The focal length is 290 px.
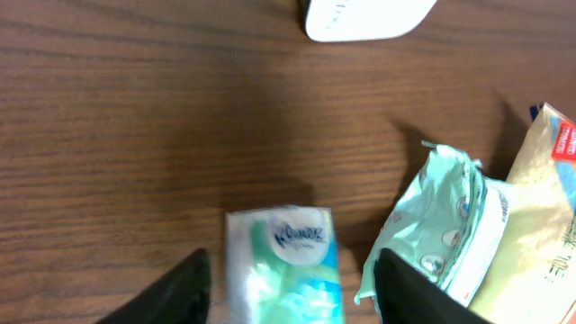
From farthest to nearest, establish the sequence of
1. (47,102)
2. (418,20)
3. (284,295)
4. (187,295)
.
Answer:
(418,20) > (47,102) > (284,295) > (187,295)

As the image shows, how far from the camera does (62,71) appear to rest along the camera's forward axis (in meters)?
0.162

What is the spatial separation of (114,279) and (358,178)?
0.488 feet

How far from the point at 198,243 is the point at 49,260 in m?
0.071

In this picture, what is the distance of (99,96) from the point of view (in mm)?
164

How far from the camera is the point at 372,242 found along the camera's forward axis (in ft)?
0.601

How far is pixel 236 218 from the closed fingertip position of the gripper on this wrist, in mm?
54

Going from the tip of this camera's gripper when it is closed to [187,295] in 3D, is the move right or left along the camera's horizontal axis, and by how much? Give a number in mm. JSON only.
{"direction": "left", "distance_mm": 27}

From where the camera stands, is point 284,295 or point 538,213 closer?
point 284,295

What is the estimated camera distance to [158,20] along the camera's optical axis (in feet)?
0.591

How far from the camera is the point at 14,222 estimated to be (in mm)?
143

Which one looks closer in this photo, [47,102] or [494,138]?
[47,102]

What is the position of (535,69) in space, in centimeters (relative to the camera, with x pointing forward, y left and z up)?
(24.8, -21.1, 8.0)

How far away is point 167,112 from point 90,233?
0.076 metres

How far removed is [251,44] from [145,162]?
10.0cm

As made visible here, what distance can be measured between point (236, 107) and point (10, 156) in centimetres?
11.9

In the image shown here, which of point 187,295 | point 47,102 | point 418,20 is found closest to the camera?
point 187,295

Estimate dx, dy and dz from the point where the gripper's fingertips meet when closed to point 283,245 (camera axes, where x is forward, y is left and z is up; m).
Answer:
(0.044, 0.002, -0.006)

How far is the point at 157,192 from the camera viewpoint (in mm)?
161

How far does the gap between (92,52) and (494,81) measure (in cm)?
28.8

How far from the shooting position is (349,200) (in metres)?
0.185

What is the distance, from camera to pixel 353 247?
180 mm

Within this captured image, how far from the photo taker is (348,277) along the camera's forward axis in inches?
6.91

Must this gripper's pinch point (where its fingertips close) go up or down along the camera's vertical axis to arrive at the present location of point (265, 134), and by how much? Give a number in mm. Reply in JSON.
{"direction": "up", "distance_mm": 51}

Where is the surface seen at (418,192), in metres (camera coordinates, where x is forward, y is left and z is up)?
(0.178, -0.078, -0.018)

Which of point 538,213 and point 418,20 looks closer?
point 538,213

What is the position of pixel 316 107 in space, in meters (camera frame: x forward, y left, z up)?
(0.193, -0.017, 0.036)
